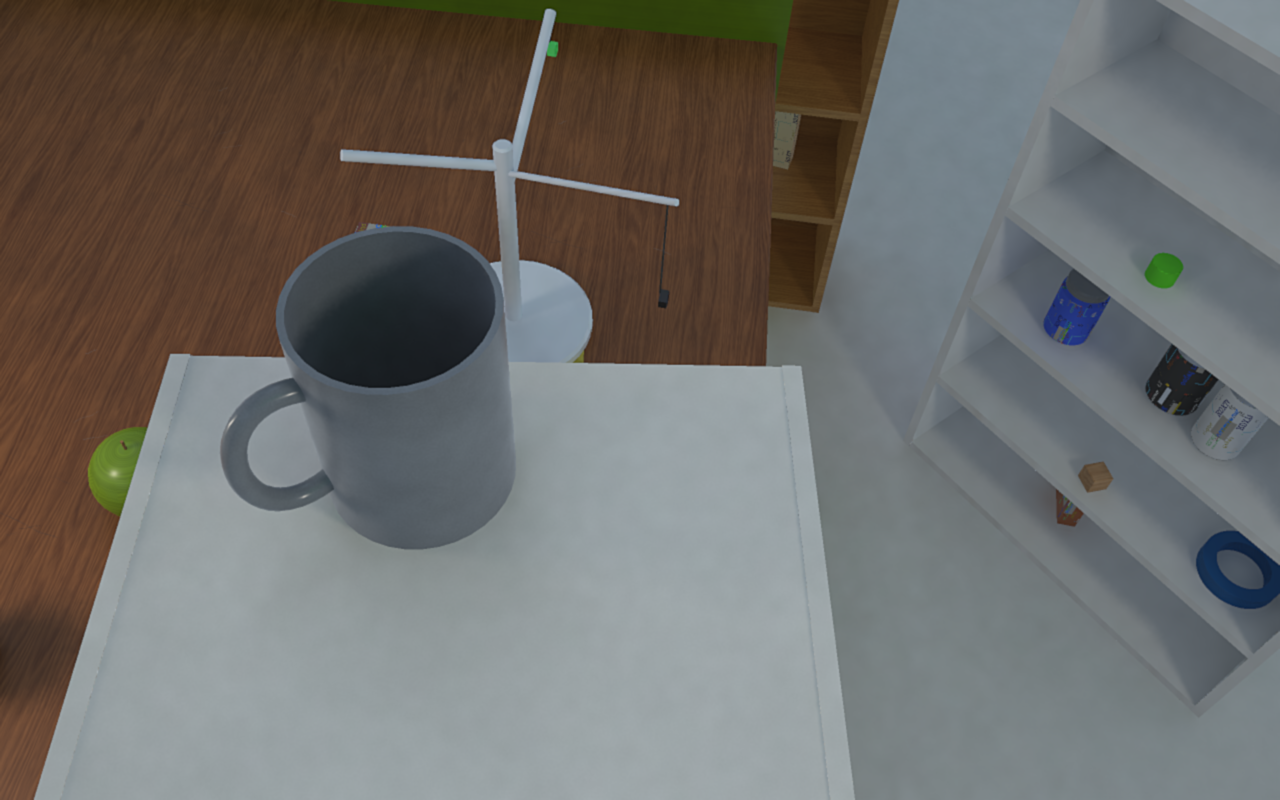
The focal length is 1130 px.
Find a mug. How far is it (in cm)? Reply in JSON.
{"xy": [394, 438], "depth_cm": 42.4}
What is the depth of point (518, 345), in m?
1.069
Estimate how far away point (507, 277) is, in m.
1.038
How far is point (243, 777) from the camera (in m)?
0.429
